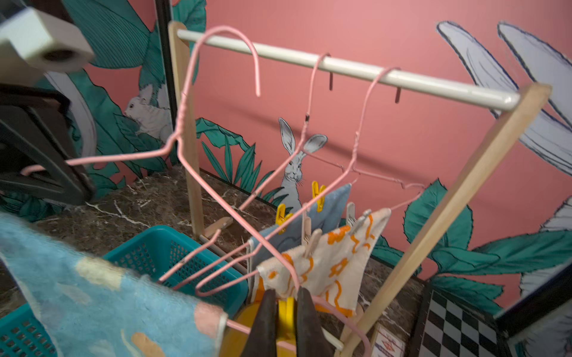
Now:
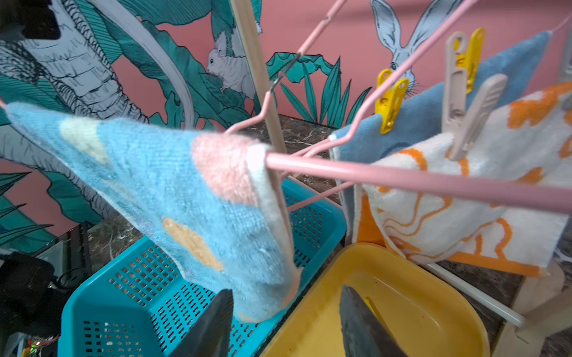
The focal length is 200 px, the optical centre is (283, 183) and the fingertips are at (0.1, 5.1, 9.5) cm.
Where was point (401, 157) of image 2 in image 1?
[281, 259]
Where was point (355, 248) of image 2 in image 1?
[252, 306]
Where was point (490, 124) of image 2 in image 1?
[320, 243]
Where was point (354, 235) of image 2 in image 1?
[253, 297]
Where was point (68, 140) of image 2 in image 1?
[76, 270]
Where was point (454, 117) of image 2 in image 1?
[306, 237]
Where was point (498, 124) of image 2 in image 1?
[324, 242]
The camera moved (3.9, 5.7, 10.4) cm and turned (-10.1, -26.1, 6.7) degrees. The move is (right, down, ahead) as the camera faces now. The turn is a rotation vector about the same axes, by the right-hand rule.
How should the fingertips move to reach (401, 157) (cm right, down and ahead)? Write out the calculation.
In image 1: (281, 259)
Lens distortion: small, but non-square pixels can throw off triangulation
Depth ≈ 14.7 cm
Right of the camera = (x - centre x) · depth / focal length = (401 - 283) · 14.7 / 200 = 8.7 cm
Down from the camera = (y - centre y) · depth / focal length = (157 - 183) · 14.7 / 200 = -1.9 cm
Offset = (right, down, depth) - fingertips = (8.7, -1.9, 14.7) - (0.1, 5.1, 9.5) = (8.6, -7.0, 5.2) cm
Would closing now pinch that exact spot? no
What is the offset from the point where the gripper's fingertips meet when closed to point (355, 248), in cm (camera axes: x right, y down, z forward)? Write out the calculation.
In image 1: (252, 306)
Lens distortion: small, but non-square pixels can throw off triangulation
Depth ≈ 28.5 cm
Right of the camera ≈ 10.3 cm
Down from the camera ≈ 8.6 cm
Offset = (right, down, depth) - fingertips = (10.3, 8.6, 28.5) - (0.1, 5.1, 9.5) = (10.2, 3.5, 19.0) cm
Would closing now pinch that exact spot? no
